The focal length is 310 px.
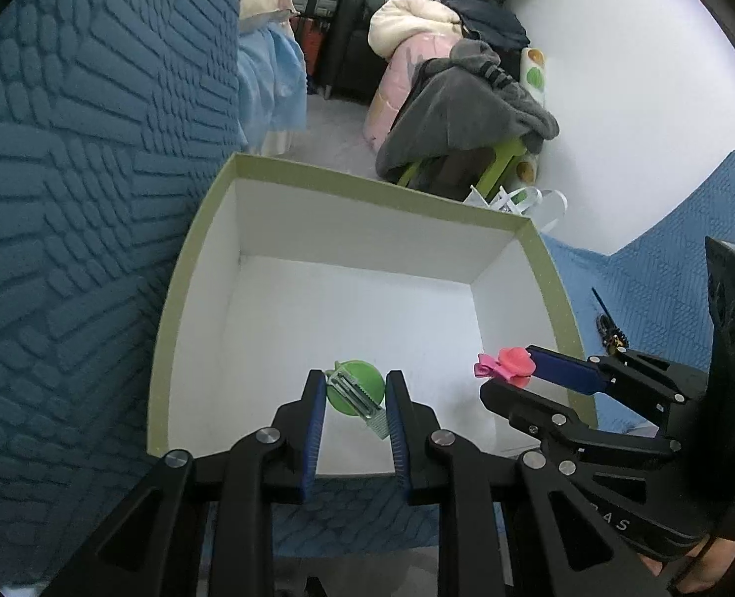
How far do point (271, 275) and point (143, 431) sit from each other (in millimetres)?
168

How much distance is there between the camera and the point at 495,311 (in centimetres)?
26.7

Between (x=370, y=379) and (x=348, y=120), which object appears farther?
(x=348, y=120)

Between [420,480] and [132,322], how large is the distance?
0.138 meters

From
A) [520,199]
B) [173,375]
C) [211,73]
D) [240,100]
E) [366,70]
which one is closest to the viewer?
[173,375]

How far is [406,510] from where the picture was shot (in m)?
0.186

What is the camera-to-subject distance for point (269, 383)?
0.207 metres

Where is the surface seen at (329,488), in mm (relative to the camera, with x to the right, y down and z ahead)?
(-25, 131, 180)

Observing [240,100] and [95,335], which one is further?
[240,100]

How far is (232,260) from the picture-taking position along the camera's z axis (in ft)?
0.715

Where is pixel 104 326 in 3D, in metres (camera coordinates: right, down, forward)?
(-0.108, 0.011, 0.090)

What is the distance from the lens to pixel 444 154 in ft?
2.522

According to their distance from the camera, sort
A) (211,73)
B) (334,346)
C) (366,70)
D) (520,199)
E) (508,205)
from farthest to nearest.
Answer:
(366,70) → (520,199) → (508,205) → (334,346) → (211,73)

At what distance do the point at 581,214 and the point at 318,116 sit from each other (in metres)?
1.149

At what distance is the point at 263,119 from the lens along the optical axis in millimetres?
376

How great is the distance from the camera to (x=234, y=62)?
0.569ft

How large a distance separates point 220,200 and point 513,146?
0.763m

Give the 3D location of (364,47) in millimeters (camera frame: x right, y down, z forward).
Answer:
(2, -1135, 1027)

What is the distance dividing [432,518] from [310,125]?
1362mm

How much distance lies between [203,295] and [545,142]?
1.100 meters

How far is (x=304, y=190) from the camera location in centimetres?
19.5

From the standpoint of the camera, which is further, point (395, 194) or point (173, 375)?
point (395, 194)

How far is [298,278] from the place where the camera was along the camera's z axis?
259 millimetres
